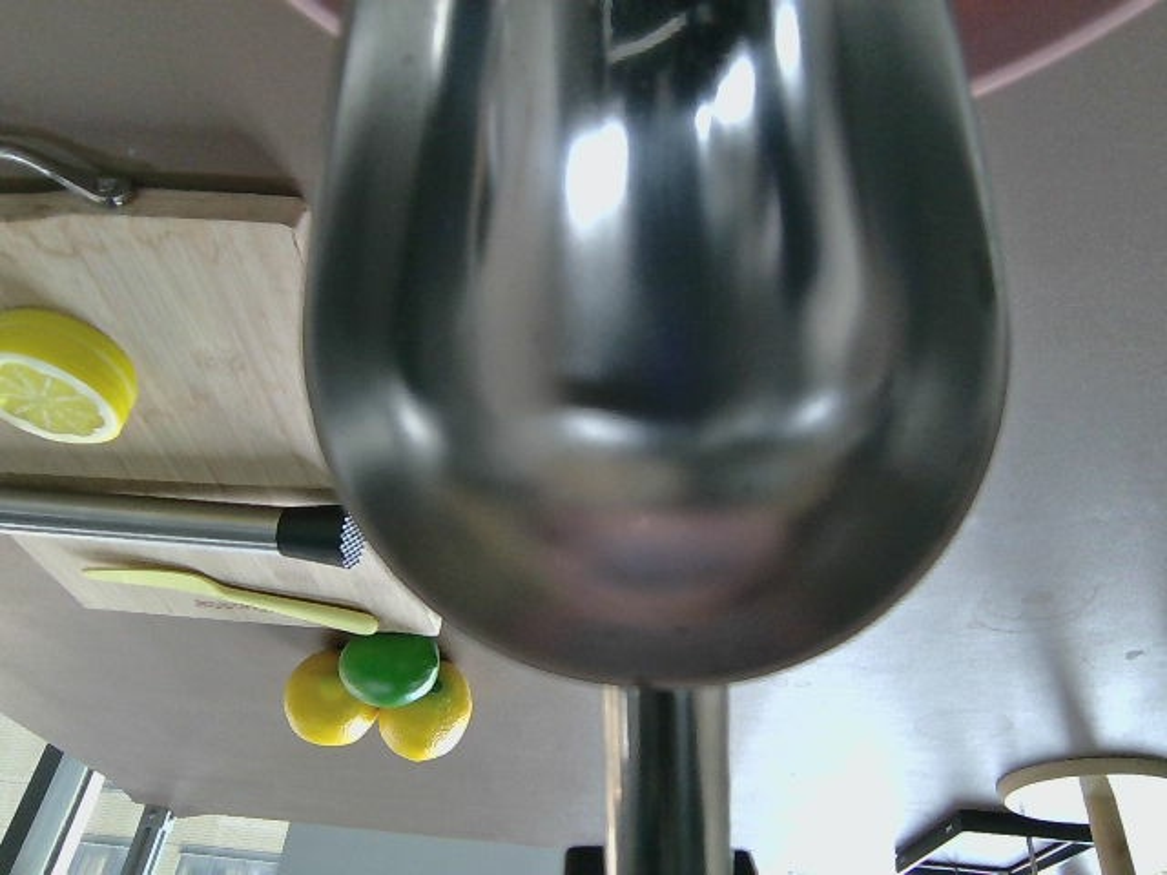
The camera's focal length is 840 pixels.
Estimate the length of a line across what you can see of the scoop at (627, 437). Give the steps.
Actual size ≈ 10.6 cm
Opposite edges: (321, 437), (992, 437)
Size in pixels = 992 - 321 = 671 px
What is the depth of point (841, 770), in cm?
73.2
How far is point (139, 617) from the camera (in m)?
0.605
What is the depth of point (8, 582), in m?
0.576
